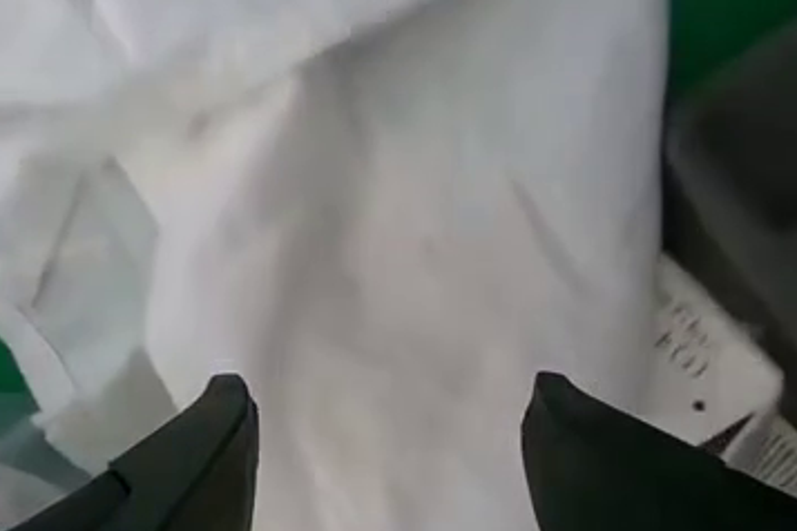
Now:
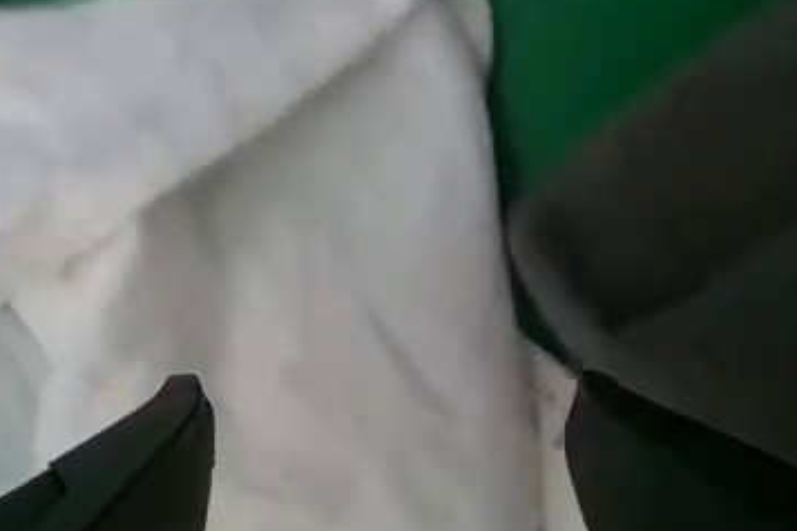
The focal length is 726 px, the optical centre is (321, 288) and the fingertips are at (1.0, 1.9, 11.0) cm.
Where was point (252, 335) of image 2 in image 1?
[391, 207]
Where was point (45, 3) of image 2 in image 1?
out of view
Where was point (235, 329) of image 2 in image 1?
[373, 199]
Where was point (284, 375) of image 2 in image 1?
[420, 250]
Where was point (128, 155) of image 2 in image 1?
[291, 3]
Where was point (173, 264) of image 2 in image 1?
[314, 126]
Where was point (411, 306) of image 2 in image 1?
[564, 190]
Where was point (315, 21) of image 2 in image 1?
out of view
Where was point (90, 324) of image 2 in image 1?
[220, 185]
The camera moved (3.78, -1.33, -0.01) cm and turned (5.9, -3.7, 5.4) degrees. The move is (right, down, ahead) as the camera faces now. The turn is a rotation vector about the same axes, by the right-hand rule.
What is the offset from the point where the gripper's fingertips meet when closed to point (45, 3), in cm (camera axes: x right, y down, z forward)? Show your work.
In image 1: out of view, so can't triangulate
Depth by eye ≈ 19.0 cm
Right of the camera = (x − centre x) × depth ÷ focal length = (45 − 321) × 19.0 ÷ 726 = -7.2 cm
Down from the camera = (y − centre y) × depth ÷ focal length = (3 − 288) × 19.0 ÷ 726 = -7.5 cm
From the fingertips = (right, down, depth) − fingertips = (-7.2, -7.5, 19.0) − (1.0, 1.9, 11.0) = (-8.2, -9.4, 8.0) cm
Would closing now pinch that exact spot? no
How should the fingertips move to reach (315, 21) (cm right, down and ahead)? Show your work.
In image 1: out of view, so can't triangulate
Depth by eye ≈ 15.8 cm
Right of the camera = (x − centre x) × depth ÷ focal length = (315 − 321) × 15.8 ÷ 726 = -0.1 cm
Down from the camera = (y − centre y) × depth ÷ focal length = (21 − 288) × 15.8 ÷ 726 = -5.8 cm
From the fingertips = (right, down, depth) − fingertips = (-0.1, -5.8, 15.8) − (1.0, 1.9, 11.0) = (-1.1, -7.7, 4.8) cm
Would closing now pinch that exact spot? no
